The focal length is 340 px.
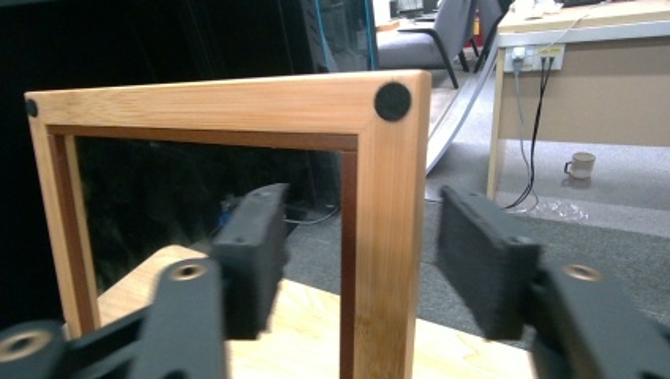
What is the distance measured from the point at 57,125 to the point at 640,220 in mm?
1756

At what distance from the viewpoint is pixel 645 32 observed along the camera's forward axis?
3.209ft

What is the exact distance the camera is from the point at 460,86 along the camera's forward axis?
9.917 feet

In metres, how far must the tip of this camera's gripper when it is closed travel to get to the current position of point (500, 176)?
1.788

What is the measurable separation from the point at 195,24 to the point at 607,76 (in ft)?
4.480

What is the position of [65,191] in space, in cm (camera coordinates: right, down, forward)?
(-15.3, 0.2, 19.4)

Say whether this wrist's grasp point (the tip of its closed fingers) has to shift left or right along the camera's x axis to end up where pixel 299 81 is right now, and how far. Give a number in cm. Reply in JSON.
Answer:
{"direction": "left", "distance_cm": 1.8}

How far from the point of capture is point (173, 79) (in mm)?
1187

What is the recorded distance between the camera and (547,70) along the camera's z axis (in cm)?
113.7

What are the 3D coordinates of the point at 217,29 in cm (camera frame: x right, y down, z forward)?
(-42.1, -57.6, 123.0)

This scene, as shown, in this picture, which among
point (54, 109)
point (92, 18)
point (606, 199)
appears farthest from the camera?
point (606, 199)

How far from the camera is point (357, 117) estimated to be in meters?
0.083

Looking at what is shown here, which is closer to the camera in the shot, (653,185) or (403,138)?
(403,138)

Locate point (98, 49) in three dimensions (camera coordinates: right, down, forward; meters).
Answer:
(-0.657, -0.389, 0.951)

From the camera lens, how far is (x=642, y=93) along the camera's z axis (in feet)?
3.525

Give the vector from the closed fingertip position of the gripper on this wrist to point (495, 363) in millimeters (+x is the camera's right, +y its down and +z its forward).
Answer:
(133, 147, 188)

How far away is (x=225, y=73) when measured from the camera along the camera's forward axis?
1.305m

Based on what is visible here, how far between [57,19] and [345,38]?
109.1 centimetres

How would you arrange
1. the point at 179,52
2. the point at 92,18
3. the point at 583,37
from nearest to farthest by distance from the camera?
the point at 92,18, the point at 583,37, the point at 179,52

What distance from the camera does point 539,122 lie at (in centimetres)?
125.4

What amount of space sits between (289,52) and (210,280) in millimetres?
1247

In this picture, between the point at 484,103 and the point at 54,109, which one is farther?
the point at 484,103

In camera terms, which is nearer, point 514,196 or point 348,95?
point 348,95

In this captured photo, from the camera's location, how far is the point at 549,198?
152.2 centimetres

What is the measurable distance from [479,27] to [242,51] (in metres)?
2.998

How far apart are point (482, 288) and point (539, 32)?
1.294 meters

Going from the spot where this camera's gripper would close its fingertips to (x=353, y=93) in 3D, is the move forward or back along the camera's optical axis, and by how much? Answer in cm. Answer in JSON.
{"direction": "back", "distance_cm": 3.0}
